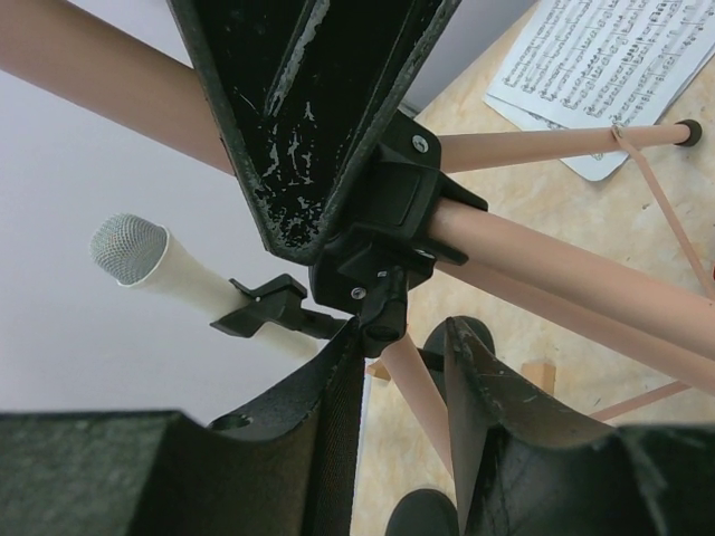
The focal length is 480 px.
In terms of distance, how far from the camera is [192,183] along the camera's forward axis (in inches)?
25.91

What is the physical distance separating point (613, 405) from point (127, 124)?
1.122 ft

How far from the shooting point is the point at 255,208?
4.56 inches

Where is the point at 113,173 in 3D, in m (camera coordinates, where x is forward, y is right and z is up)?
(0.612, -0.293, 0.114)

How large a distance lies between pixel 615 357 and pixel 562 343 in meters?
0.052

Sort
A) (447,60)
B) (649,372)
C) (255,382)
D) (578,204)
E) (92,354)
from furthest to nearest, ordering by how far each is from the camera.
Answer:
1. (447,60)
2. (255,382)
3. (92,354)
4. (578,204)
5. (649,372)

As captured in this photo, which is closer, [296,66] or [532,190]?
[296,66]

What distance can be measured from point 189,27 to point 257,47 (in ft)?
0.043

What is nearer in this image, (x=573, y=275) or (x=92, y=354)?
(x=573, y=275)

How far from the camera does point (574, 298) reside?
0.110m

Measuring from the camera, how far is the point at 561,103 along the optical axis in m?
0.487

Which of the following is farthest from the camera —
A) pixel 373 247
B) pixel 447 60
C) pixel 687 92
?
pixel 447 60

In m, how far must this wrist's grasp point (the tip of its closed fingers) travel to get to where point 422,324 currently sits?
0.442

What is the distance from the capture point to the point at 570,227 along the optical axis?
42.3 cm

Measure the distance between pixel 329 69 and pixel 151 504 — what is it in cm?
9.4

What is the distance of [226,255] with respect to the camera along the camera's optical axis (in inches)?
25.67

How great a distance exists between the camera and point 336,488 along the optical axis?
87mm

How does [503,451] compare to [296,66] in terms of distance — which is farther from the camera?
[296,66]

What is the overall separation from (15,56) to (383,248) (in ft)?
0.288

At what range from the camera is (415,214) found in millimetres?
112

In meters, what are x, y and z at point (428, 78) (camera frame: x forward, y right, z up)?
(0.821, 0.123, 0.326)

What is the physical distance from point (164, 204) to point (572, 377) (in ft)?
1.696

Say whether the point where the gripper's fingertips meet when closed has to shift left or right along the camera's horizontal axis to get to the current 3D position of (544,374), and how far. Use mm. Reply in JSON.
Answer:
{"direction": "right", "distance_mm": 137}

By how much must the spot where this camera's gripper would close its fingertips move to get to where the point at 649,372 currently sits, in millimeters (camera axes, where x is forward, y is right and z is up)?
(163, 185, -52)

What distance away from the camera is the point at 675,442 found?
0.101ft

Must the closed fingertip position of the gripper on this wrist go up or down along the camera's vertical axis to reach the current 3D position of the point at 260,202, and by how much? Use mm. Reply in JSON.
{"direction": "up", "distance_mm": 35}

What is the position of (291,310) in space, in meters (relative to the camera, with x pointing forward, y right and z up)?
(0.388, -0.051, -0.034)
